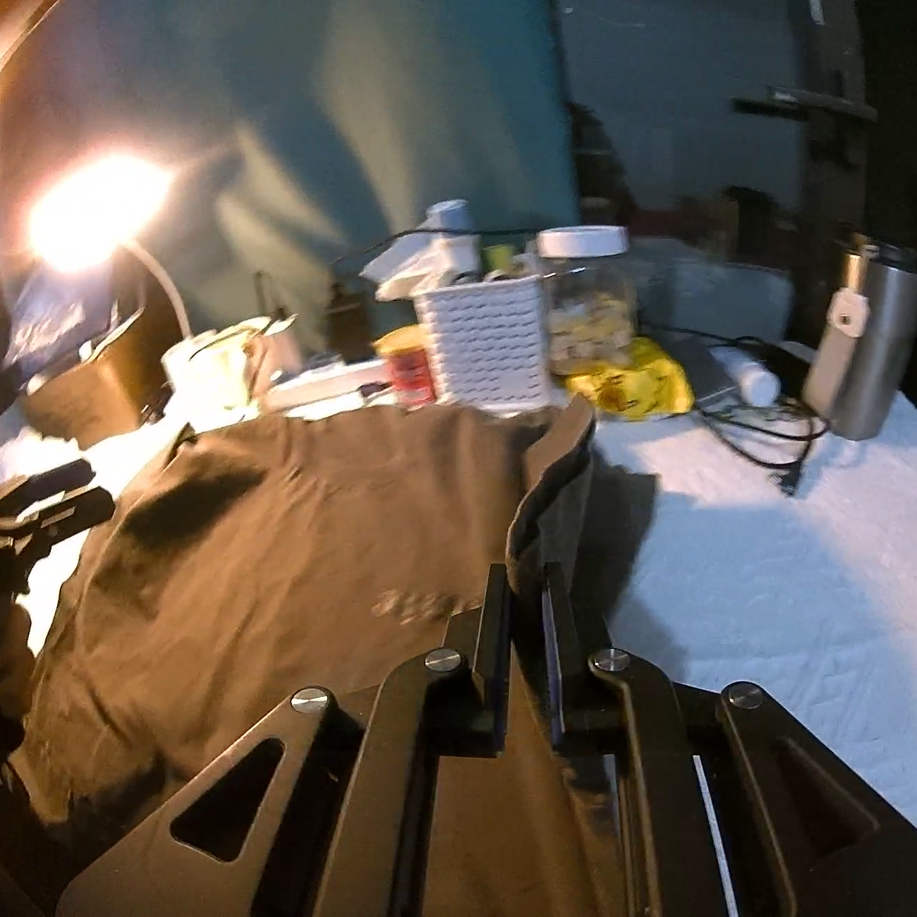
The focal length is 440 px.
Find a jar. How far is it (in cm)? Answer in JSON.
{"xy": [588, 288], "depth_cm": 30.7}
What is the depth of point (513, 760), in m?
0.151
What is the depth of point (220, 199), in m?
0.325
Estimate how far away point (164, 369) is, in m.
0.478
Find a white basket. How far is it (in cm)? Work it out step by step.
Position in the image: (486, 345)
Edge pixels: (428, 354), (544, 341)
Apparent size = √((544 − 428)² + (354 − 341)²) = 117 px
Physical size ≈ 9.5 cm
Distance from the camera = focal length × physical size ÷ apparent size = 440 × 9.5 ÷ 117 = 35.7 cm
